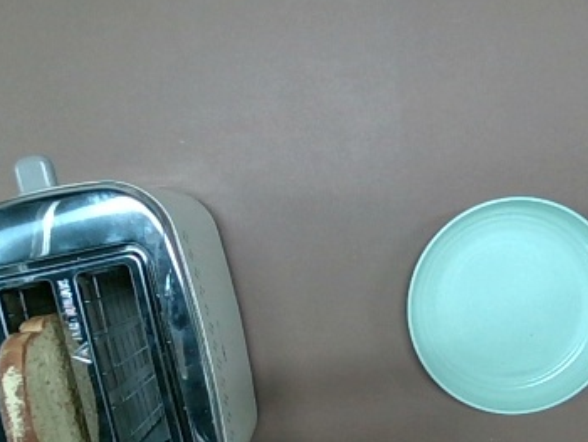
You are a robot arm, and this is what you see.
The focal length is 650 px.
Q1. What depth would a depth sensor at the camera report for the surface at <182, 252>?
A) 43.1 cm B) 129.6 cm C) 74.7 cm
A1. A) 43.1 cm

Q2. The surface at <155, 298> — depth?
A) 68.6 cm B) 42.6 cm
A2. B) 42.6 cm

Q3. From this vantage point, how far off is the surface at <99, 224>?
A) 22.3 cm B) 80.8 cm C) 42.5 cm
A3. C) 42.5 cm

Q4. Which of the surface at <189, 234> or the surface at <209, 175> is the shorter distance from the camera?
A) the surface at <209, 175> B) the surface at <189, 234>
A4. B) the surface at <189, 234>

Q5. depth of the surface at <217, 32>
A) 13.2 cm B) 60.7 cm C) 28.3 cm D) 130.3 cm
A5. B) 60.7 cm

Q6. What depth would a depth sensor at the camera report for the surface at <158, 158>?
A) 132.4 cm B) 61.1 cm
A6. B) 61.1 cm

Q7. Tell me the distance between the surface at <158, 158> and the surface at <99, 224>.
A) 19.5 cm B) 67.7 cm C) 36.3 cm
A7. A) 19.5 cm

